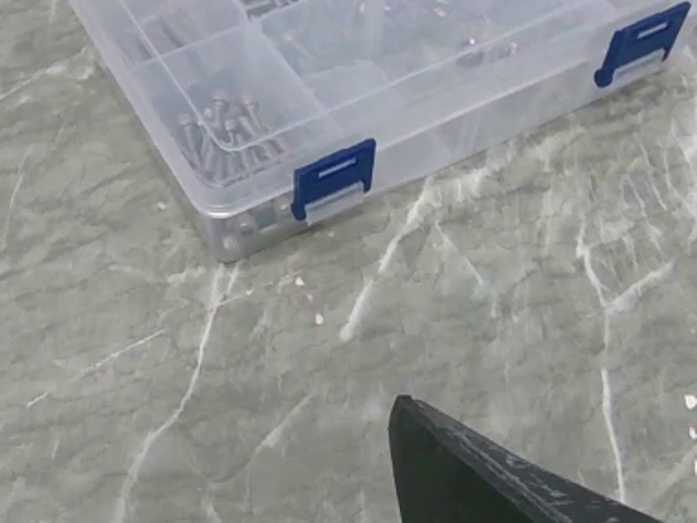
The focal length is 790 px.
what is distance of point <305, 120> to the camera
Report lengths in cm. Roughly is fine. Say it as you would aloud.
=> Twenty-six centimetres
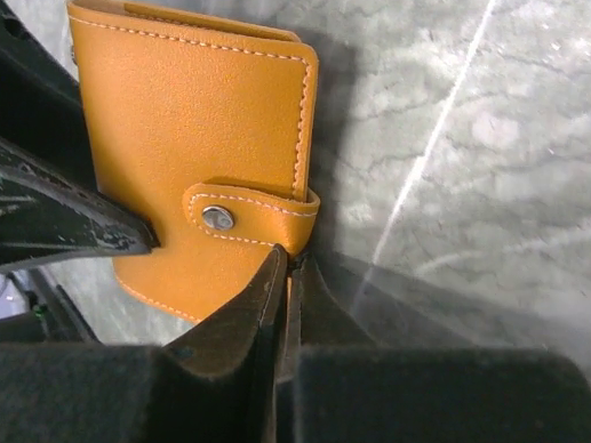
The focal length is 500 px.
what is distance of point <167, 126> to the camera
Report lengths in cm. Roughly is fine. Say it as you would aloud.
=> Fourteen centimetres
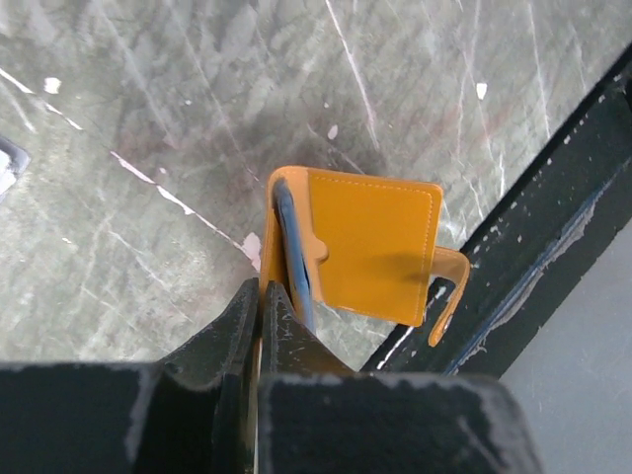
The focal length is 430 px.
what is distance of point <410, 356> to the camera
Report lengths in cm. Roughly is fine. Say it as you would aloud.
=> Thirty-three centimetres
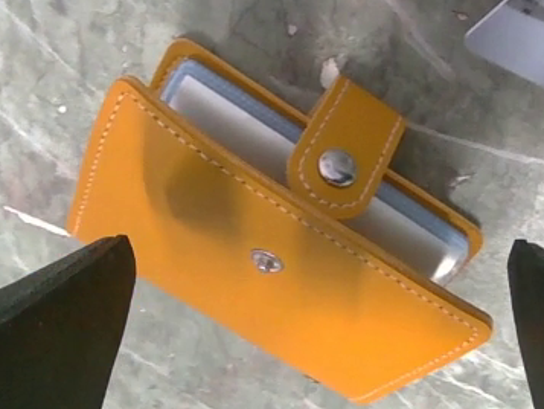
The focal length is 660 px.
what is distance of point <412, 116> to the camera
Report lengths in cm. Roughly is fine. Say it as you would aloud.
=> Eighteen centimetres
